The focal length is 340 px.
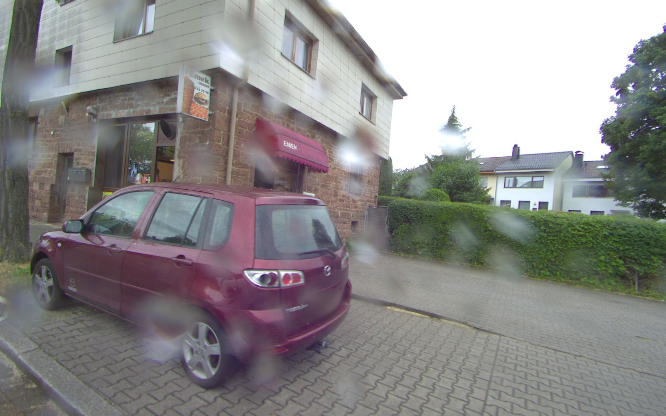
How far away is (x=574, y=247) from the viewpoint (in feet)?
34.0

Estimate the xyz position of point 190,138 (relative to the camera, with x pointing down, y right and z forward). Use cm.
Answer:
(-164, -312, 745)

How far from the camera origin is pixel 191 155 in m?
7.45

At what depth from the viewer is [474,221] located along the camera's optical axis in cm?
1169

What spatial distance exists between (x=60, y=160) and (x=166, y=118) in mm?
4854

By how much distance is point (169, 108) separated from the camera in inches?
309

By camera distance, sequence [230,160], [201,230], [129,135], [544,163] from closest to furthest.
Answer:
[201,230] < [230,160] < [129,135] < [544,163]

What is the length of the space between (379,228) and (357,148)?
123 inches

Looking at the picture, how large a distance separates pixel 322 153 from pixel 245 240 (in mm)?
7183

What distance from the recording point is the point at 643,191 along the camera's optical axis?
72.4 ft

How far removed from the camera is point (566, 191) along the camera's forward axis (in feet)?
125

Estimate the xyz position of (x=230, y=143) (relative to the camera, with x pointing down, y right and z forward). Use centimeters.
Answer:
(-153, -224, 736)

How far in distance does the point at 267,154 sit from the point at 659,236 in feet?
35.6

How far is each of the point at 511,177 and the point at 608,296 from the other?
3361cm

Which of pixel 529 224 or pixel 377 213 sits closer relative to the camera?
pixel 529 224

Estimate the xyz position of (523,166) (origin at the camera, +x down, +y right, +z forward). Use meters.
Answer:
(-5.41, 21.09, 38.15)

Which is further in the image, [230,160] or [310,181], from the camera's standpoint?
[310,181]

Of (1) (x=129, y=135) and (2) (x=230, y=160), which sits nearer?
(2) (x=230, y=160)

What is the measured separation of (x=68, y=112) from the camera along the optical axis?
10.1 meters

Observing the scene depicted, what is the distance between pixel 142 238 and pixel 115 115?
303 inches

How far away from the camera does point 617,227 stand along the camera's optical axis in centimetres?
1012

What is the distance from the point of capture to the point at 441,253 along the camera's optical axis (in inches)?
480

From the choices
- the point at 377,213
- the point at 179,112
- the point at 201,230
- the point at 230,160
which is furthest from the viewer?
the point at 377,213
